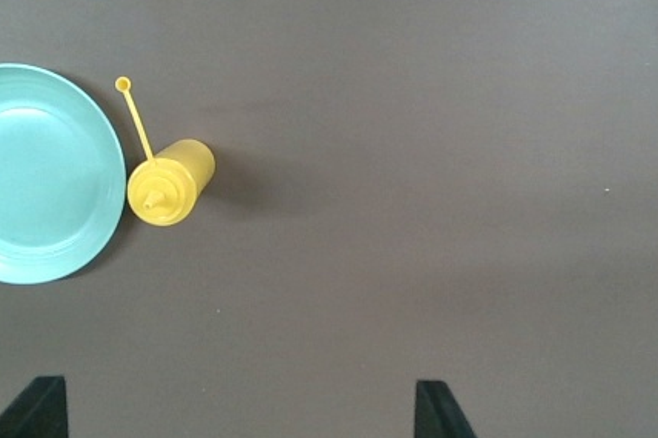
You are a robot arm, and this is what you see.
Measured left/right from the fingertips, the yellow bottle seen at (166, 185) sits seven centimetres to the left.
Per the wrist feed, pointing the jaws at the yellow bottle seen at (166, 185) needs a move up.
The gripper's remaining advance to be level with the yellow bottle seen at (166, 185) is twenty-four centimetres.
